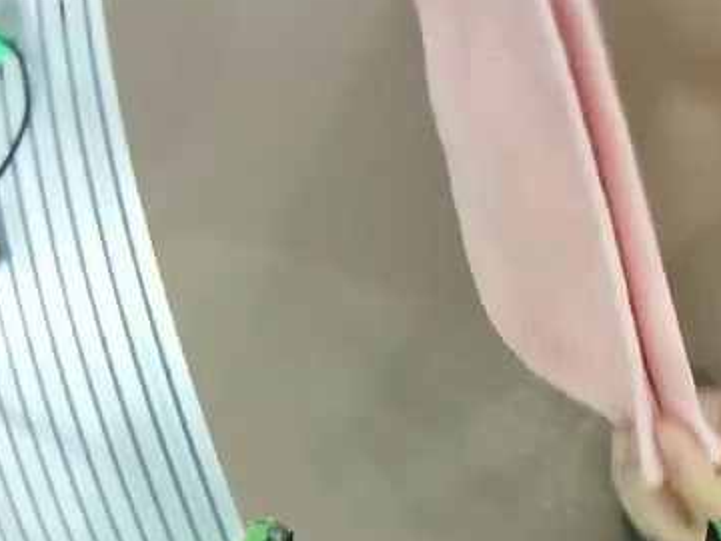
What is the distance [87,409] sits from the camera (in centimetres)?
76.2

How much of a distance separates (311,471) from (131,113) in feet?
1.181

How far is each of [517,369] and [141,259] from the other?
418mm

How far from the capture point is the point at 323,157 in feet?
2.072

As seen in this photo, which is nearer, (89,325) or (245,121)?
(245,121)

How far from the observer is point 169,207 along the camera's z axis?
2.068ft

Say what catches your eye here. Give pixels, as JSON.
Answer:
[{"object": "towel", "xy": [531, 157]}]

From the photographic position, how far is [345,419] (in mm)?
617

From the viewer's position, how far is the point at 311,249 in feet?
2.057

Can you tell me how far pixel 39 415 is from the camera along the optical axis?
0.763m

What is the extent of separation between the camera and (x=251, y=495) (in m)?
0.614

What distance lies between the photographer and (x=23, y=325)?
0.770m

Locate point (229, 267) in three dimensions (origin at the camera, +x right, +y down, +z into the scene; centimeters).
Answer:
(-11.4, -0.4, 62.7)

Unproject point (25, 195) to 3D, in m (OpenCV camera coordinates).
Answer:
(-0.389, -0.093, 0.779)

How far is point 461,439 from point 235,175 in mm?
304

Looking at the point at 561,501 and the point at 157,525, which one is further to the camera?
the point at 157,525

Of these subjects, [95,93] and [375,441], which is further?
[95,93]

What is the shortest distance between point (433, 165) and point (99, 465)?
486 mm
